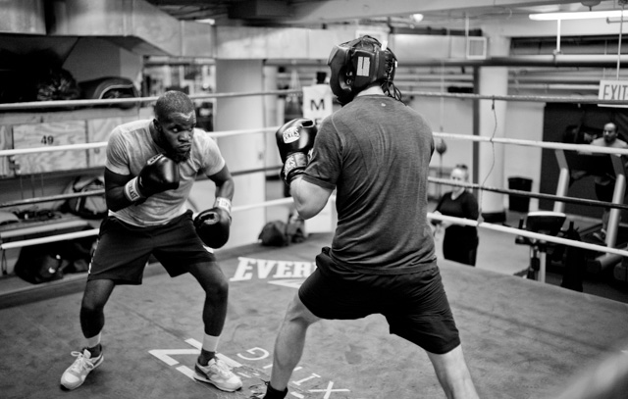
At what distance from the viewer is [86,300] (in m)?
2.85

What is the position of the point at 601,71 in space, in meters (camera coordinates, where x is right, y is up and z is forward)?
(4.15, 1.85, 9.87)

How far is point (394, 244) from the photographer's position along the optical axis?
84.2 inches

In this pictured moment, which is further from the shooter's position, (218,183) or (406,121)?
(218,183)

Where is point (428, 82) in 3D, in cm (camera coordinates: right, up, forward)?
(217, 221, 1299)

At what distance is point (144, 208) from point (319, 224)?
2.46 meters

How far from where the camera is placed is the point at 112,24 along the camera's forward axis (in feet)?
19.9

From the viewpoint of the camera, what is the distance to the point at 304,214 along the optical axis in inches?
85.3

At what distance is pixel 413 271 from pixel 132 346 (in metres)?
1.76

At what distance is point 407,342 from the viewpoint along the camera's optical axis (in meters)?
3.37

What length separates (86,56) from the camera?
707 cm

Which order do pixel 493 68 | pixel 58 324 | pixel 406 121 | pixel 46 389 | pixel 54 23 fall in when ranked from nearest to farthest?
pixel 406 121, pixel 46 389, pixel 58 324, pixel 54 23, pixel 493 68

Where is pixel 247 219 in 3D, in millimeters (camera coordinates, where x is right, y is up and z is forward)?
(-857, -254, 8867)

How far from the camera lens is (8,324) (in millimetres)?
3645

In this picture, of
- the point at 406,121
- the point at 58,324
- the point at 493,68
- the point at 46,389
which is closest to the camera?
the point at 406,121

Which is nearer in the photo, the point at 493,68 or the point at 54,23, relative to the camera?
the point at 54,23

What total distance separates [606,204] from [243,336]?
202 centimetres

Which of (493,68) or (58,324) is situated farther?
(493,68)

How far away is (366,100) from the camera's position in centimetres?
216

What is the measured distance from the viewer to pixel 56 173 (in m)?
6.77

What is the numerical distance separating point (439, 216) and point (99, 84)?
3.70 metres

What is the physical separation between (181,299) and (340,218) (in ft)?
6.78

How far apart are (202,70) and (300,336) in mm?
17991
